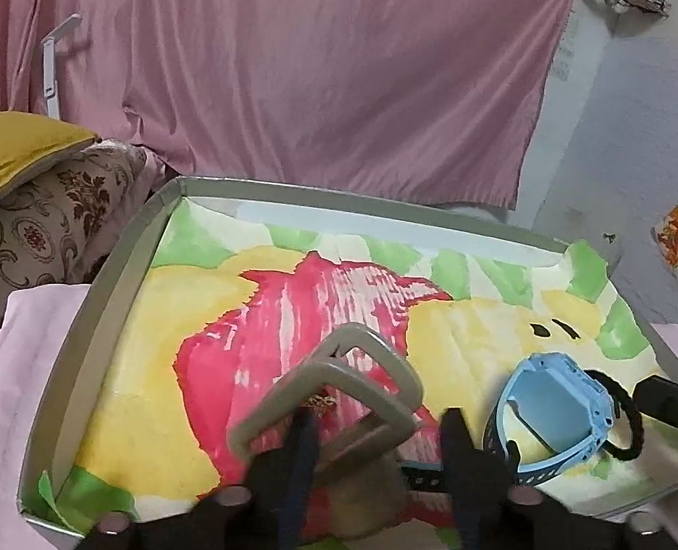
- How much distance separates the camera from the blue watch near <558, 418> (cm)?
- 15.6 centimeters from the camera.
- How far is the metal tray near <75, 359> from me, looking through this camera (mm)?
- 134 millimeters, roughly.
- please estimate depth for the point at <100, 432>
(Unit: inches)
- Maybe 5.2 inches.
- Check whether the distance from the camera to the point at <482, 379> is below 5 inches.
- No
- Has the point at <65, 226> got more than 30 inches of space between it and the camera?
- No
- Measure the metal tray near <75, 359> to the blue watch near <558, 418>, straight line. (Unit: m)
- Somewhere around 0.208 meters.
